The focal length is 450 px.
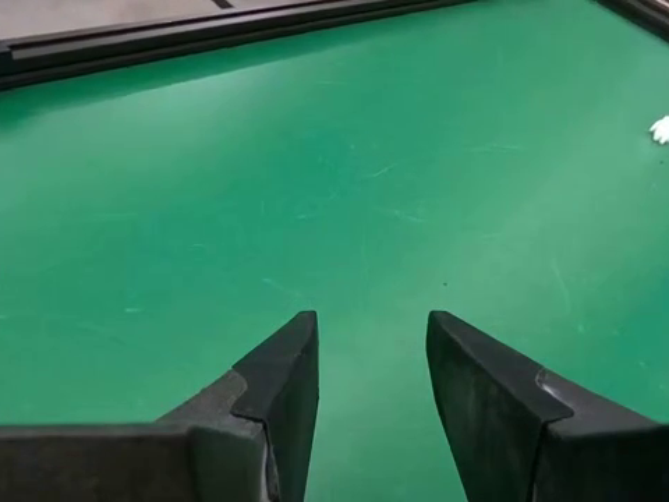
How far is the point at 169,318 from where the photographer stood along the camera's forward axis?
0.616 feet

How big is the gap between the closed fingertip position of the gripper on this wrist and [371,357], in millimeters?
92

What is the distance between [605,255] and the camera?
0.907 feet

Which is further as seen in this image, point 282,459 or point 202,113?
point 202,113

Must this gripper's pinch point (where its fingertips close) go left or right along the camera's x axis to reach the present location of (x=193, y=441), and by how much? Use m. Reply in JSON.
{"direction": "left", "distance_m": 0.021}

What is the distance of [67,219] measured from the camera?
0.681 feet

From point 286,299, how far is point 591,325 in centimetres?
16.3

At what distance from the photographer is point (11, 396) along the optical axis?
15.6 cm

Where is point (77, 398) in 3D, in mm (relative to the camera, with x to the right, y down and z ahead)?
(-93, 53, 161)

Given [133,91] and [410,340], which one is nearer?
[410,340]

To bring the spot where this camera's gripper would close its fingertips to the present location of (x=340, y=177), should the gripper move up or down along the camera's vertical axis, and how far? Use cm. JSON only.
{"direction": "up", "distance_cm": 6.3}

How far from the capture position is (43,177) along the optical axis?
21.9 centimetres

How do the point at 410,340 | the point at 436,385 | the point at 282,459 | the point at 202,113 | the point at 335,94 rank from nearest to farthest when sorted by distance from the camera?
1. the point at 282,459
2. the point at 436,385
3. the point at 410,340
4. the point at 202,113
5. the point at 335,94

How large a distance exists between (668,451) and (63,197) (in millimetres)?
241

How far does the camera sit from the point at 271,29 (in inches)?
13.66

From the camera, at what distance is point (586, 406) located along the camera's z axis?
0.062 meters

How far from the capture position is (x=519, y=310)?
0.234 m

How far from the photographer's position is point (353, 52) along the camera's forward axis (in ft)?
1.194

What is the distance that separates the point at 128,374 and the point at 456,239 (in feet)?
0.588

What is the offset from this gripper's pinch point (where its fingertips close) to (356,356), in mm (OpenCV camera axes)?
(0, 25, 87)

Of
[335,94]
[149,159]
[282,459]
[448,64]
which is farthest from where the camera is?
[448,64]

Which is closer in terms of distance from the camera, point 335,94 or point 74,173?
point 74,173

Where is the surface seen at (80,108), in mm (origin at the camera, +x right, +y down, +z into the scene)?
(-145, -81, 255)

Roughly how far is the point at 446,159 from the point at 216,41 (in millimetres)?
183

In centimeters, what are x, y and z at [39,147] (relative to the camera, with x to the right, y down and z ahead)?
(-15.2, -5.4, 23.1)

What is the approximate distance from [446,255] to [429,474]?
115 millimetres

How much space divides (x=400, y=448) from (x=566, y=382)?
4.75 inches
